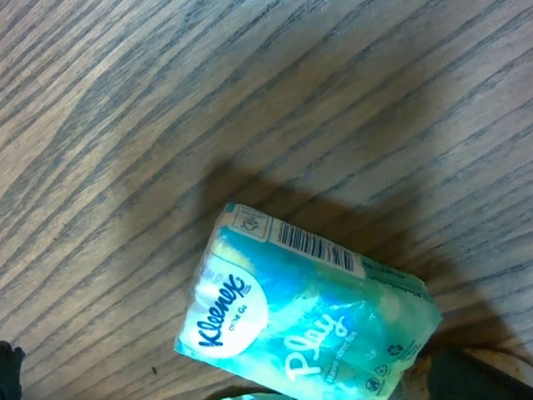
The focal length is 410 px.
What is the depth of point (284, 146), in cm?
13.6
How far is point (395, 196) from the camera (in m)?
0.136
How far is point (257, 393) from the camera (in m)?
0.177
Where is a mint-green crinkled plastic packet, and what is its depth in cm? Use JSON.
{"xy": [309, 319], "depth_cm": 12.7}
